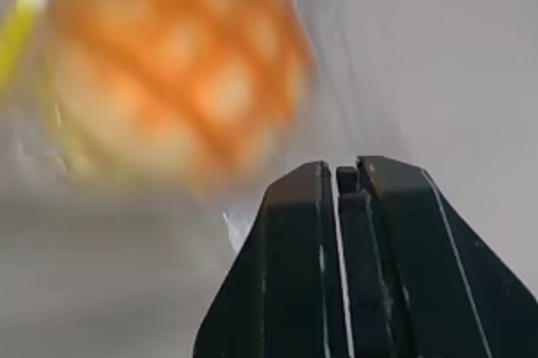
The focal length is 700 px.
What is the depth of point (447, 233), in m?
0.074
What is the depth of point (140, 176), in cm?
19.8
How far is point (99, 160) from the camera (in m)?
0.197
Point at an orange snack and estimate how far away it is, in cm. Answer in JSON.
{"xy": [181, 63], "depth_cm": 18.9}
